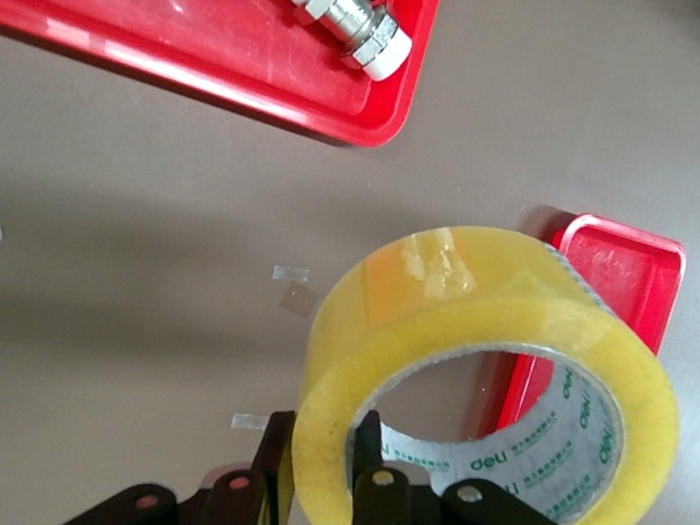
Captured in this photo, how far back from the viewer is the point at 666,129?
63.6 centimetres

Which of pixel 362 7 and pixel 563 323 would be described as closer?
pixel 563 323

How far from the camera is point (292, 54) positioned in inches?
14.88

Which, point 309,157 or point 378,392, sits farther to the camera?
point 309,157

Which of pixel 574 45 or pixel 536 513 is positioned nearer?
pixel 536 513

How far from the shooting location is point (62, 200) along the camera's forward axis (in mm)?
330

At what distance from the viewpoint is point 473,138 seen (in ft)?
1.590

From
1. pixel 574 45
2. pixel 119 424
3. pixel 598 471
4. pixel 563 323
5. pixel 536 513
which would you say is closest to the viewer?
pixel 536 513

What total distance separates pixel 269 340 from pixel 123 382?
0.115m

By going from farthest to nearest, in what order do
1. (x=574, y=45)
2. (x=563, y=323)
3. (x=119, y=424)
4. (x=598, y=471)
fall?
(x=574, y=45), (x=119, y=424), (x=598, y=471), (x=563, y=323)

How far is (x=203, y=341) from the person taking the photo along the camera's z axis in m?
0.402

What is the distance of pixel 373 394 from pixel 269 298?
29.1 cm

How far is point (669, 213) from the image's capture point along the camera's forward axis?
2.245ft

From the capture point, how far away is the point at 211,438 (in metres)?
0.427

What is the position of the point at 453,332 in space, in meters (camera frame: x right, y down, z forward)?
(0.026, 0.018, 0.130)

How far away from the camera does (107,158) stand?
336 mm

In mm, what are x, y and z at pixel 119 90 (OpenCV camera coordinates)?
(-151, -113, 330)

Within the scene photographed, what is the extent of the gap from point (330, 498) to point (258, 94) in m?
0.284

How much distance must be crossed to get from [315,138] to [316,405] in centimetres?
30.0

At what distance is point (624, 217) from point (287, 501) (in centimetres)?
62.3

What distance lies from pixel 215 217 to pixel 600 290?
50.7 cm

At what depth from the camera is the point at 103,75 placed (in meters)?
0.323

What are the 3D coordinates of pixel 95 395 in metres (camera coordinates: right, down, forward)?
(-0.184, 0.096, 0.372)
